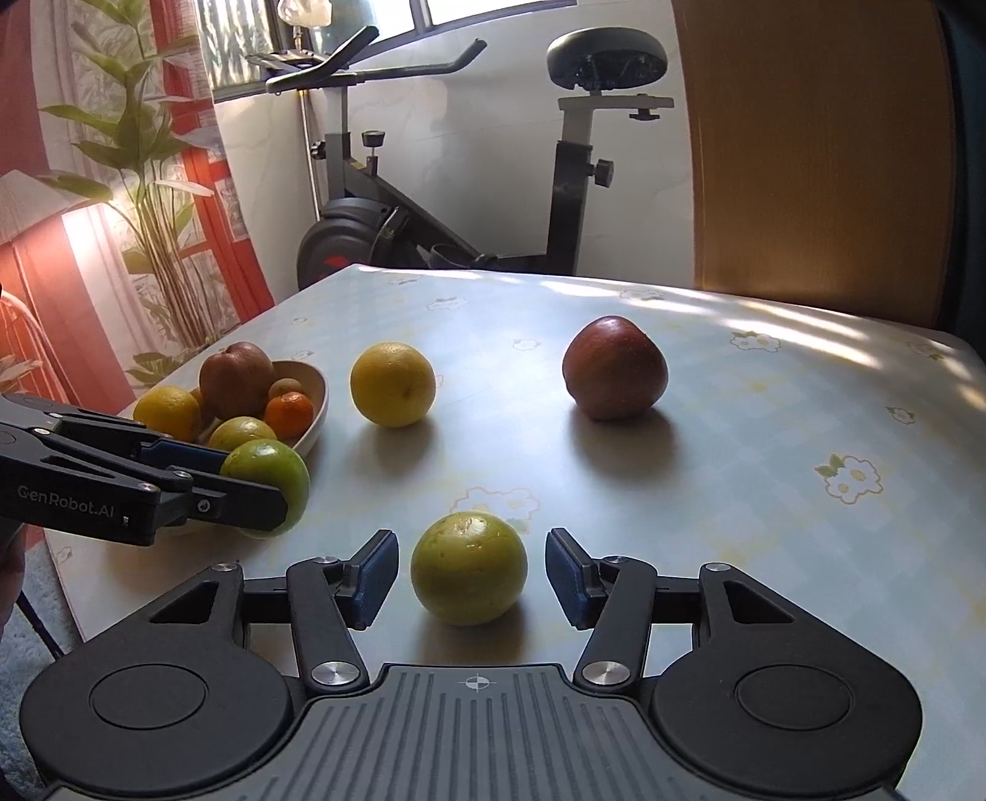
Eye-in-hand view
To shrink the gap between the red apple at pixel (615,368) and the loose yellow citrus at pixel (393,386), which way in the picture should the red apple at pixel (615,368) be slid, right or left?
left
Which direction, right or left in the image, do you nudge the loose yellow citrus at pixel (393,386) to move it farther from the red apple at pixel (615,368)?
left
